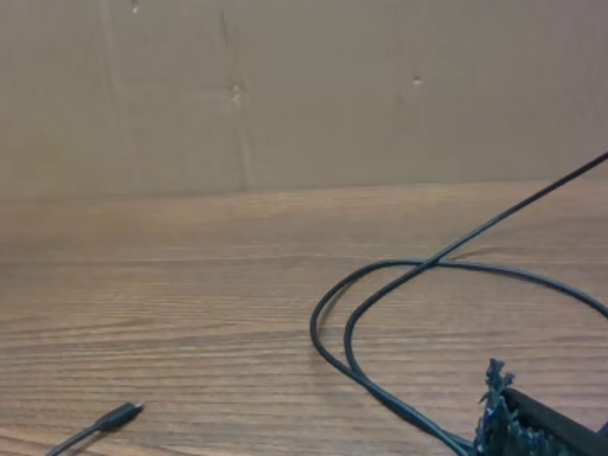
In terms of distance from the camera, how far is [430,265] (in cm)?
47.9

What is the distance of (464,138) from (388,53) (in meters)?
0.121

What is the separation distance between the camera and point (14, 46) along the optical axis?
2.006ft

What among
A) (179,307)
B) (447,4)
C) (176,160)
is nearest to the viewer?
(179,307)

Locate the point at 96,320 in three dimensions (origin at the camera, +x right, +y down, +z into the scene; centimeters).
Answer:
(-17.4, 7.8, 44.1)

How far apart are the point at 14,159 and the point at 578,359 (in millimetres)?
660

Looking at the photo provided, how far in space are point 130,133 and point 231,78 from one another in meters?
0.148

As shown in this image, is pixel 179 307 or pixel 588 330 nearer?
pixel 588 330

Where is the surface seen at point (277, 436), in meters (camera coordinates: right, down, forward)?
(-0.017, 0.123, 0.327)

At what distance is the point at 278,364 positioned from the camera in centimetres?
38.2

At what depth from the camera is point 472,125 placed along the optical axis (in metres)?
0.596

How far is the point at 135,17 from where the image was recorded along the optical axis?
583 mm

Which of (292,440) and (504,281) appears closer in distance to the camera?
(292,440)

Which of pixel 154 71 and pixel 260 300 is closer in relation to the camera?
pixel 260 300

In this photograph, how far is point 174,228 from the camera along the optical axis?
0.589 m

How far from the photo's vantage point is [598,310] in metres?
0.413

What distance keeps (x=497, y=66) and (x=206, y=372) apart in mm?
410

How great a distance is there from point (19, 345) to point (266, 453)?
234 mm

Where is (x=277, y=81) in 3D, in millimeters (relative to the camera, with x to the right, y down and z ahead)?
(-31, -161, 599)

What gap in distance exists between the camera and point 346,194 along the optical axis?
0.627 m

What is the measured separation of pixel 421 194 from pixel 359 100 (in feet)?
0.396

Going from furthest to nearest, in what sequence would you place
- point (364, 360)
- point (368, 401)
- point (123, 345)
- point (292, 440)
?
point (123, 345) → point (364, 360) → point (368, 401) → point (292, 440)

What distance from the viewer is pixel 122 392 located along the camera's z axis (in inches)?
14.34
